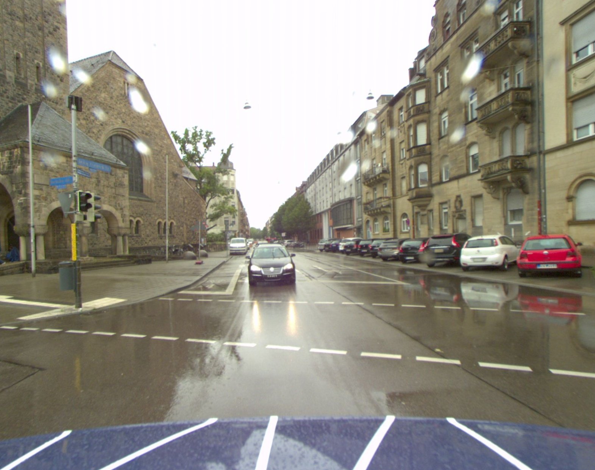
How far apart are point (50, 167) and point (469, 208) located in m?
26.5

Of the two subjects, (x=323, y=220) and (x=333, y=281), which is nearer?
(x=333, y=281)

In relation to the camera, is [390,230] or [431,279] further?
[390,230]

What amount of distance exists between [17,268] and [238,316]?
14886 millimetres

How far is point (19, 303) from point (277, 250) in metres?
9.03

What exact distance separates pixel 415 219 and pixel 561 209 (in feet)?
51.3

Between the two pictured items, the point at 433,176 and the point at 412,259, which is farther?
the point at 433,176

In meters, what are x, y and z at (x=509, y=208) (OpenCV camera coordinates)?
(12.65, -1.55, 21.74)

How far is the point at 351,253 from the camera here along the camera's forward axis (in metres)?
33.7

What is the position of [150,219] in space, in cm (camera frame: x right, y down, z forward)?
(-1547, -152, 3503)

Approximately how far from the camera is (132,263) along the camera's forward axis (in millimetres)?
21509

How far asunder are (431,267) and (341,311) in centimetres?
1166

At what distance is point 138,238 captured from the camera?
109 ft

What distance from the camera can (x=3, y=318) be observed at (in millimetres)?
8268

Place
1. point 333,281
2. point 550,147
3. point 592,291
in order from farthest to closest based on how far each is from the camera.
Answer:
point 550,147 → point 333,281 → point 592,291

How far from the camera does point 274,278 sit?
12.5 metres

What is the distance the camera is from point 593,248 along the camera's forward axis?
16.4 metres

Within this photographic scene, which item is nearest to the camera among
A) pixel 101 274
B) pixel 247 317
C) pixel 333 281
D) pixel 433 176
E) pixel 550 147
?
pixel 247 317

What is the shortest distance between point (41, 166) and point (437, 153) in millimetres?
27776

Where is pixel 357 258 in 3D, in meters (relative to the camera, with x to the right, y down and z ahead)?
(4.84, 1.99, 29.01)

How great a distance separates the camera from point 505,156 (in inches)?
866

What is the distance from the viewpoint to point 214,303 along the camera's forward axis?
996cm

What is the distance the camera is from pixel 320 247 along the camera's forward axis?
44.3 m
